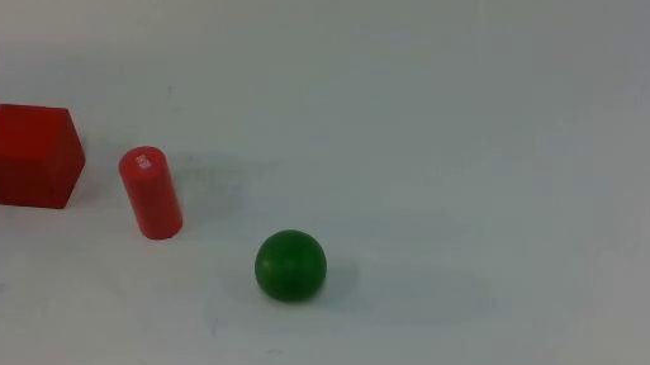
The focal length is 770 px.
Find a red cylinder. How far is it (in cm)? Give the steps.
Position in the image: (142, 166)
Edge pixels: (129, 199), (172, 187)
Size in pixels = √((172 − 129)² + (199 − 187)²) = 45 px
Actual size ≈ 2.7 cm
Depth = focal length × actual size / size in pixels = 770 × 2.7 / 45 = 46.2 cm
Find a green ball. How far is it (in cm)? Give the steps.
Position in the image: (292, 261)
Edge pixels: (255, 266), (326, 266)
Size in pixels = 326 − 255 = 71 px
Actual size ≈ 4.2 cm
Depth = focal length × actual size / size in pixels = 770 × 4.2 / 71 = 45.5 cm
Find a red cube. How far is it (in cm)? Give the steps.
Position in the image: (27, 153)
Edge pixels: (23, 206), (31, 107)
Size in pixels = √((31 − 23)² + (206 − 107)²) = 99 px
Actual size ≈ 6.6 cm
Depth = focal length × actual size / size in pixels = 770 × 6.6 / 99 = 51.3 cm
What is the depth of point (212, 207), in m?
0.526
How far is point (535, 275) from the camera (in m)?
0.483
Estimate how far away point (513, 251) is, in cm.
49.5
